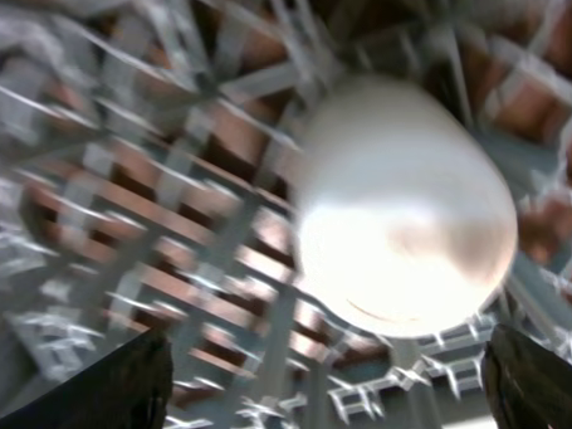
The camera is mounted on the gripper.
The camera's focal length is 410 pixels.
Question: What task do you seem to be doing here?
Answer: I seem to be placing a white, rounded object into a wire rack or picking it up from there.

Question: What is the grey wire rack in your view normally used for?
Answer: A rack like this is normally used to hold items such as dishes while they drain and dry.

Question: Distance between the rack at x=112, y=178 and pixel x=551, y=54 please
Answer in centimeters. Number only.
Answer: 22.0

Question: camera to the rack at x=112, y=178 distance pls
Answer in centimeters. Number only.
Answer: 22.1

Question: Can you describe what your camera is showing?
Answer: A blurry close-up shows a smooth, rounded white object on a grey wire rack, with a brown surface visible through the gaps and dark gripper fingers at the bottom corners.

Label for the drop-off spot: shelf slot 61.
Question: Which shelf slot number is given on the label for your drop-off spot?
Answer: The label gives shelf slot 61.

